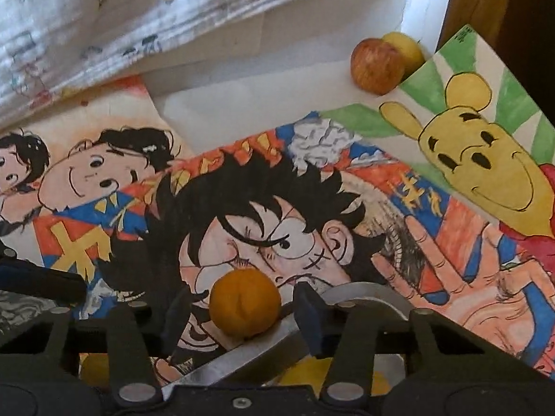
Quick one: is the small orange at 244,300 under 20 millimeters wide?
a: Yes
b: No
b: No
